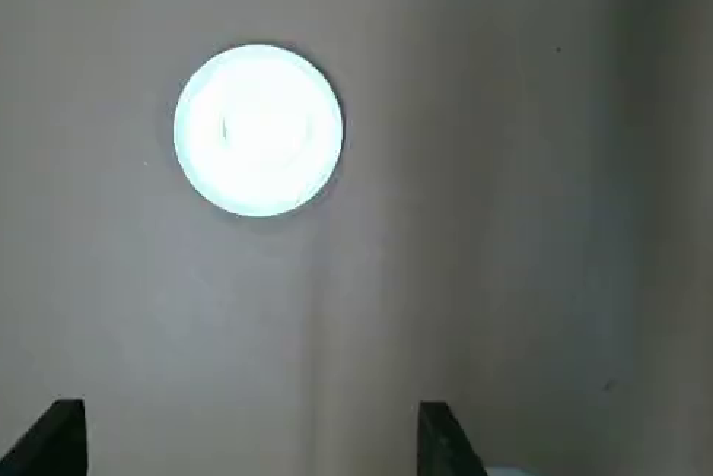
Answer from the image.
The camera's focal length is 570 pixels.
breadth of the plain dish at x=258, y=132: 18.8 centimeters
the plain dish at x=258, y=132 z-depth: 63.4 centimeters
